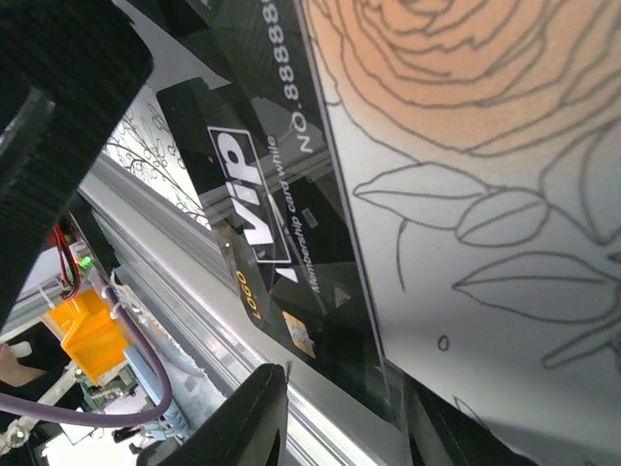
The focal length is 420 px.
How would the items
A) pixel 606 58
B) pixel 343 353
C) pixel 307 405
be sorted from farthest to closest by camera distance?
pixel 307 405
pixel 343 353
pixel 606 58

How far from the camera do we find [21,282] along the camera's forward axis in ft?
0.242

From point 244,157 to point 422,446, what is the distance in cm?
5.9

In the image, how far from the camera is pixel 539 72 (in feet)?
0.098

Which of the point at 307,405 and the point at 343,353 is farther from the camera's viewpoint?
the point at 307,405

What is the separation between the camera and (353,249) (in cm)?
6.1

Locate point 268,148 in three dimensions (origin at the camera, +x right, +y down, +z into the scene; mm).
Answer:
(-6, -13, 65)

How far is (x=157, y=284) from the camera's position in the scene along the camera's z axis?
0.206m

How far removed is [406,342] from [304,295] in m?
0.025

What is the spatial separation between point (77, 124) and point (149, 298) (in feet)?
0.620

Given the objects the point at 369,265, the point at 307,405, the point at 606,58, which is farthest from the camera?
the point at 307,405

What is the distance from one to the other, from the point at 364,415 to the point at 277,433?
21 mm

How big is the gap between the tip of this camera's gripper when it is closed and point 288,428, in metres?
0.053

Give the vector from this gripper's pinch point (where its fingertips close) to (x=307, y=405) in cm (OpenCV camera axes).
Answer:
(-1.0, 1.0, 1.4)

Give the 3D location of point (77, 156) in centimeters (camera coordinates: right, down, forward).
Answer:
(-3.6, -1.2, 6.7)

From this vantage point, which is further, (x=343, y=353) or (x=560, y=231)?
(x=343, y=353)

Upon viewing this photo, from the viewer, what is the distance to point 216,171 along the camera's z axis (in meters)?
0.084

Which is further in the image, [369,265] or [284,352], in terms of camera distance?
[284,352]

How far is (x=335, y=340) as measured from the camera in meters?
0.081

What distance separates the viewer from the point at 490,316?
46 millimetres

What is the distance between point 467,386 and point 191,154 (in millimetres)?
69

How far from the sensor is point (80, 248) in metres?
0.278

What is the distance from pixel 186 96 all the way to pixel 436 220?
0.054 m

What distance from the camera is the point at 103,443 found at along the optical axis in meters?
3.578

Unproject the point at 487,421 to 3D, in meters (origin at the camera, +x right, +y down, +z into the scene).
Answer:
(0.025, 0.027, 0.057)

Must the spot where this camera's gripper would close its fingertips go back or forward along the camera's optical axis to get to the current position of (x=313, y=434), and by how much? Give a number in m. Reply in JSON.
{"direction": "forward", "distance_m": 0.023}

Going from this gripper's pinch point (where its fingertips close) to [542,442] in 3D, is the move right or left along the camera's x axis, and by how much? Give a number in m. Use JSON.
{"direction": "right", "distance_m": 0.020}
